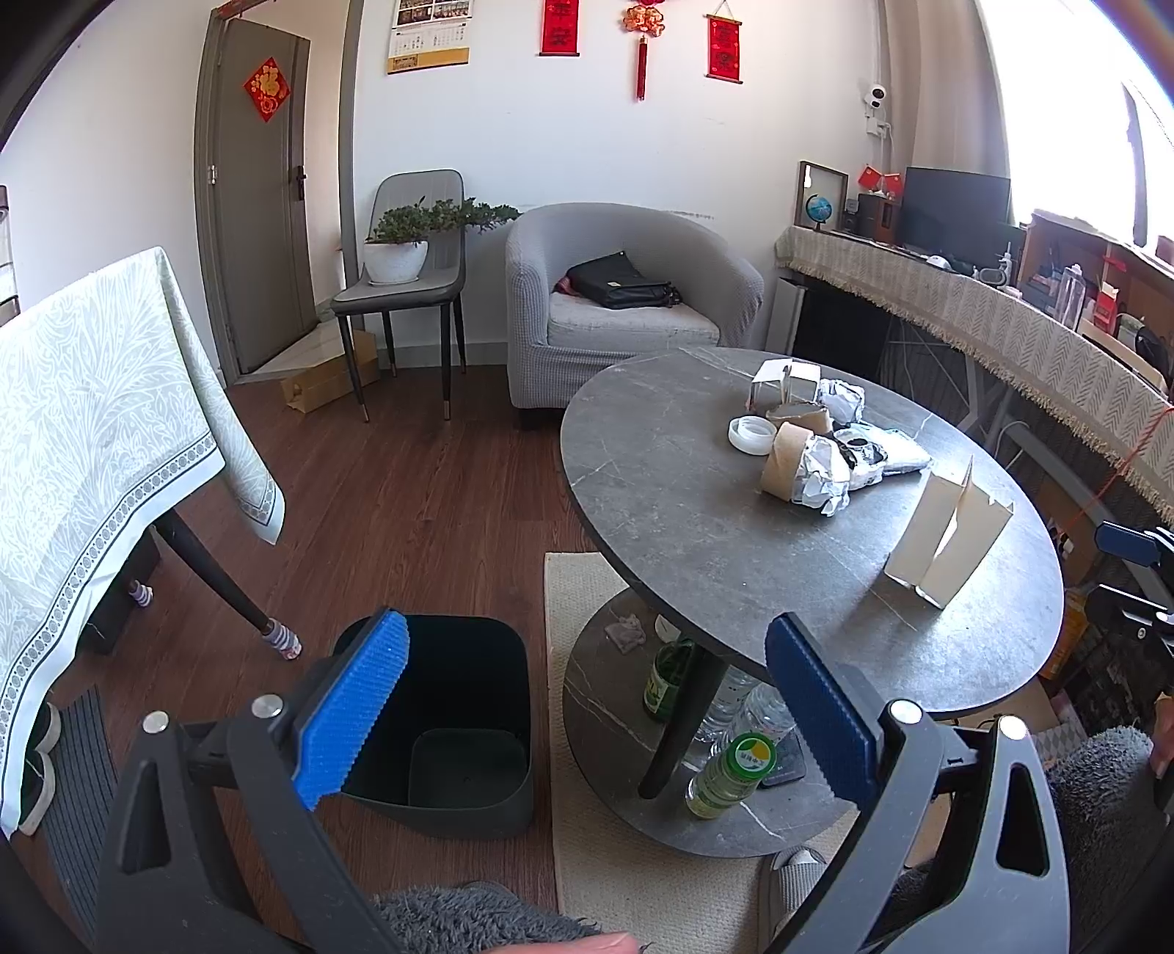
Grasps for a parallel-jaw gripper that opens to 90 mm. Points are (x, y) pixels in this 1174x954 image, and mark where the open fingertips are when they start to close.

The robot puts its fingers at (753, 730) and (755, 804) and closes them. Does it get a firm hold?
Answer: Yes

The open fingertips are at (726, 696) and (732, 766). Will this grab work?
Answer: No

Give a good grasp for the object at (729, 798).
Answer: [[740, 731], [746, 804]]

